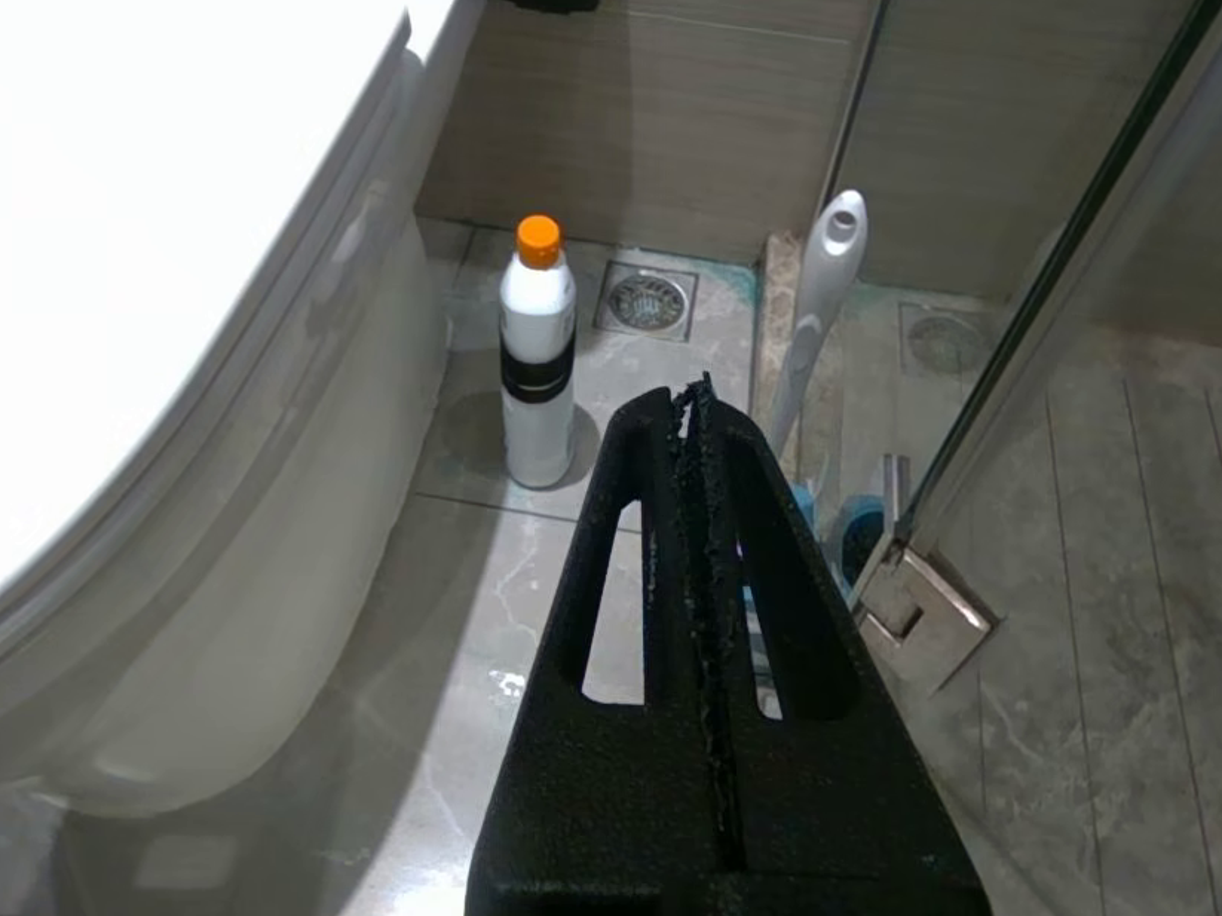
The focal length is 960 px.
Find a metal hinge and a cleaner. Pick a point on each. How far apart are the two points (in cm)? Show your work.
Metal hinge: pixel (919, 612), depth ≈ 50.3 cm
Cleaner: pixel (536, 357), depth ≈ 74.4 cm
Gap across the image ≈ 26.7 cm
Depth gap = 74.4 - 50.3 = 24.1 cm
Distance = √(gap across the image² + depth gap²) = √(26.7² + 24.1²) = 36.0 cm
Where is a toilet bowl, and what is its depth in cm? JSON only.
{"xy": [257, 573], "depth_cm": 66.2}
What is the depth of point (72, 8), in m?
0.521
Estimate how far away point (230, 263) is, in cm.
42.3
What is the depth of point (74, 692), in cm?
43.7
